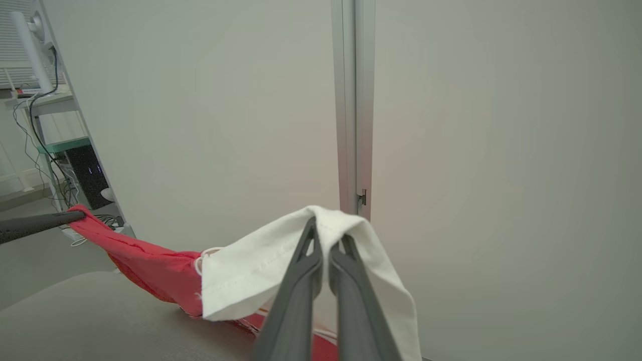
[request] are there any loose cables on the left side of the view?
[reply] yes, there are some dark ones
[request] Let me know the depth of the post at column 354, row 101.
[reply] That's 41.4 centimeters.
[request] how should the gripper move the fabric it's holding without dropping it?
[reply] keep the jaws firmly closed on the fold and lift slowly so the soft fabric doesn't slip out.
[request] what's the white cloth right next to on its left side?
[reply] it's right next to a red piece of fabric.
